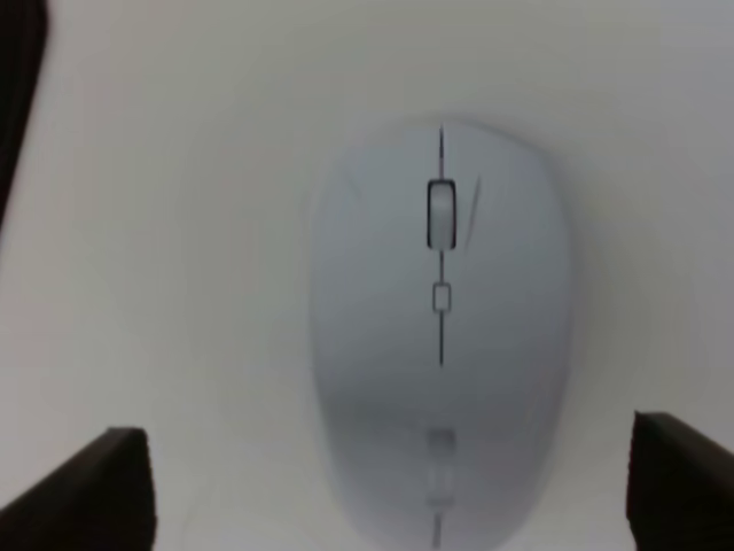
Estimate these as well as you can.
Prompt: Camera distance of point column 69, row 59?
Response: 178mm.

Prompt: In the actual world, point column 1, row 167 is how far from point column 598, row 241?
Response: 153mm.

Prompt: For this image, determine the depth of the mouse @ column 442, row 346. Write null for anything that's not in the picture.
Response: 169mm.

